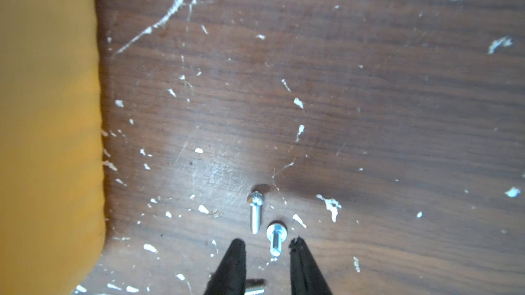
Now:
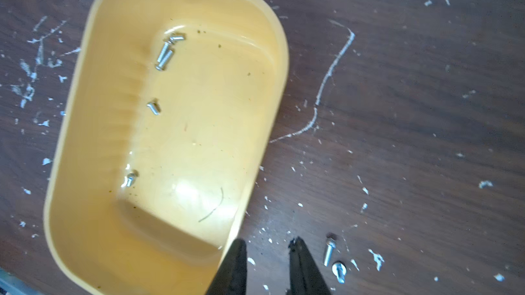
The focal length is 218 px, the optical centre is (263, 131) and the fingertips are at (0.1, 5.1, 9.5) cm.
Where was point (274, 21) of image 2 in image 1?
out of view
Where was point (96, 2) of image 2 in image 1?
out of view
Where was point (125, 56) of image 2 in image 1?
out of view
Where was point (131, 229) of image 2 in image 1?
out of view
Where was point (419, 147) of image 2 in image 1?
out of view
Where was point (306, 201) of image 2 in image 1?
[205, 143]
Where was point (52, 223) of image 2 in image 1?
out of view
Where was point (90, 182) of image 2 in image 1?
out of view
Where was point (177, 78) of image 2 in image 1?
out of view
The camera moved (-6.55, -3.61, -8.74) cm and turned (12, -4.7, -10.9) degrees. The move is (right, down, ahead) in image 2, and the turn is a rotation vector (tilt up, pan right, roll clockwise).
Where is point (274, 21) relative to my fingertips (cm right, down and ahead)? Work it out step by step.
In image 1: out of view, so can't triangulate
Estimated depth ≈ 14.7 cm
Right of the camera ≈ 0.7 cm
Down from the camera ≈ -6.9 cm
From the fingertips = (right, down, depth) − fingertips = (0.7, -6.9, 14.7) − (0.1, 5.1, 9.5) = (0.6, -12.0, 5.2) cm
Between the fingers? no
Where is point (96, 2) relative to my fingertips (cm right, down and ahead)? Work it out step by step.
In image 1: out of view, so can't triangulate
Estimated depth ≈ 17.1 cm
Right of the camera ≈ -13.1 cm
Down from the camera ≈ -9.4 cm
From the fingertips = (right, down, depth) − fingertips = (-13.1, -9.4, 17.1) − (0.1, 5.1, 9.5) = (-13.2, -14.5, 7.6) cm
Between the fingers? no
